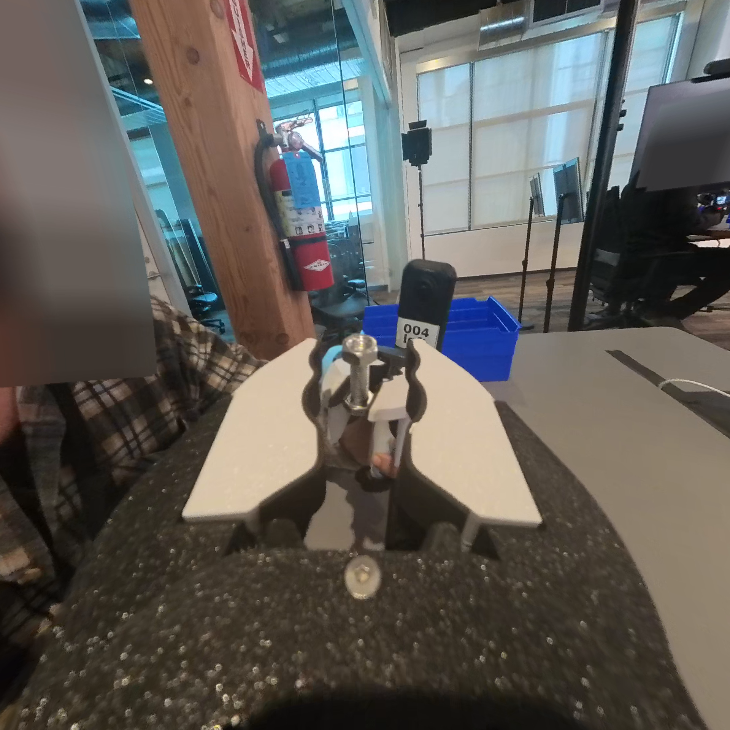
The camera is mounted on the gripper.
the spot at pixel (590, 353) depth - 589 millimetres
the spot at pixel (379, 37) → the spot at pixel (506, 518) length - 4292 millimetres
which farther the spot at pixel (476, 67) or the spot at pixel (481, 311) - the spot at pixel (476, 67)
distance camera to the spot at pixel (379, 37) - 2942 millimetres
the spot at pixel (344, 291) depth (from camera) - 2947 millimetres
